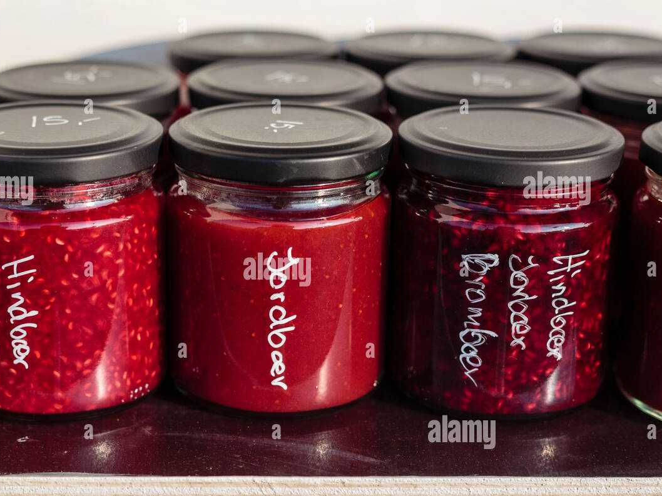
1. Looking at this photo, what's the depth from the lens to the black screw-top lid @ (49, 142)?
53 cm
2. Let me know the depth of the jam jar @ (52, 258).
53 cm
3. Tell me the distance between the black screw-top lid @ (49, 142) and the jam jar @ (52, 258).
4 cm
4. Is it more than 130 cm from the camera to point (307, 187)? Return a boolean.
false
